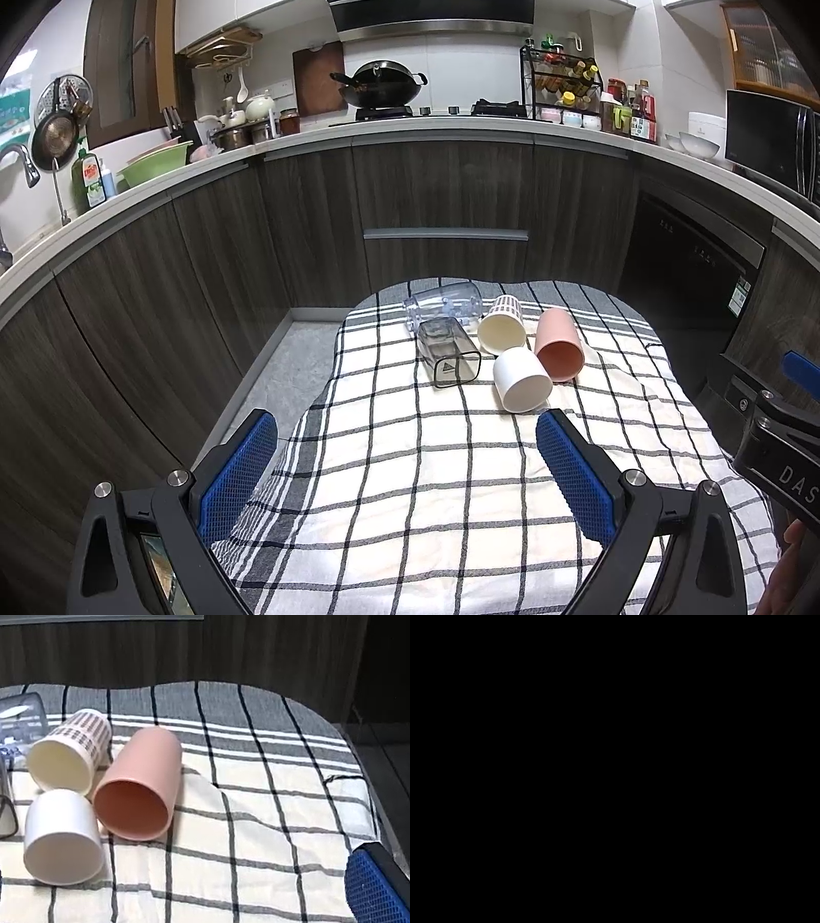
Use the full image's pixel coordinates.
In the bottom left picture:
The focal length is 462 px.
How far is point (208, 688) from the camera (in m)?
0.67
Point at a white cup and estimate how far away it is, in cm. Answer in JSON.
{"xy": [63, 836], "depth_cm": 35.8}
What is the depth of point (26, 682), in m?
1.20
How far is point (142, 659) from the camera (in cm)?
116.4
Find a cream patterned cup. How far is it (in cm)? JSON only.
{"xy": [67, 750], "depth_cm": 45.3}
